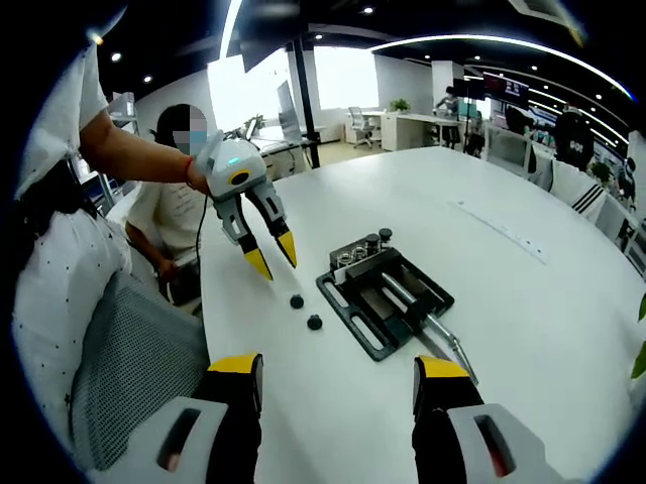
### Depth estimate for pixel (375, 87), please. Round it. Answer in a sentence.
The depth is 3.9 m.

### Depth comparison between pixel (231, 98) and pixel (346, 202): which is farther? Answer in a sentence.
It would be pixel (231, 98).

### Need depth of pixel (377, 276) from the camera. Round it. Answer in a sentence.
It's about 0.3 m away.

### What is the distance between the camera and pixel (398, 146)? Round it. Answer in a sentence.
I'd say 3.5 m.

